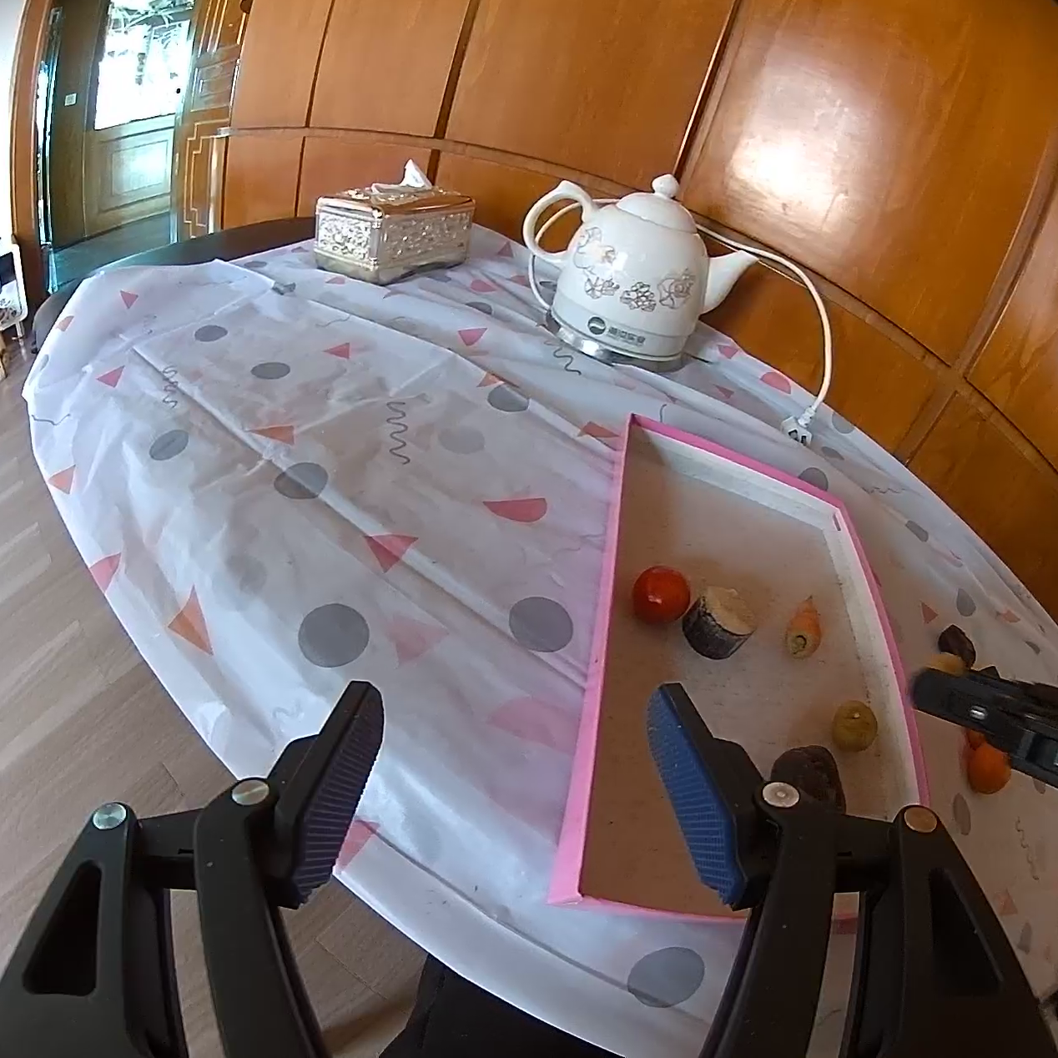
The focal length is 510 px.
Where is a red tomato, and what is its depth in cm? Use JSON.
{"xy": [662, 593], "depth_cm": 23.8}
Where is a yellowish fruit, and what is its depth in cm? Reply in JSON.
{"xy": [853, 725], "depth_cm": 20.9}
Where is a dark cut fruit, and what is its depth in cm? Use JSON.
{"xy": [718, 622], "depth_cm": 22.7}
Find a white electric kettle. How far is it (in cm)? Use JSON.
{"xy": [635, 295], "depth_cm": 42.1}
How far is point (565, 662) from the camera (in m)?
0.227
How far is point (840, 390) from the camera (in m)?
0.486
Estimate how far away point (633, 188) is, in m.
0.502
